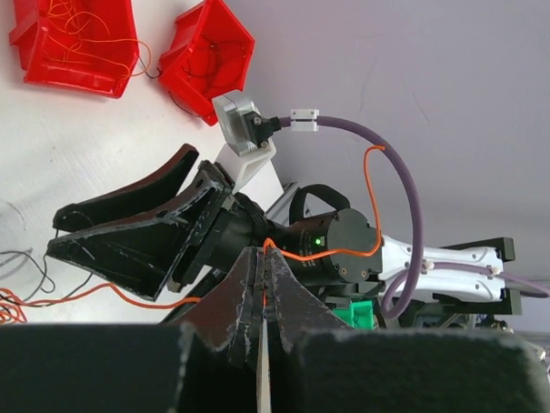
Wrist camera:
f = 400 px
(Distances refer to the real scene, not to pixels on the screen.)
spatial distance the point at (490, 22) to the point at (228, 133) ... 530 millimetres
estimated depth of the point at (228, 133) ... 288 millimetres
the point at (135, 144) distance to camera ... 557 millimetres
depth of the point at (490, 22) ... 600 millimetres
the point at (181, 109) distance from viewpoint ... 639 millimetres
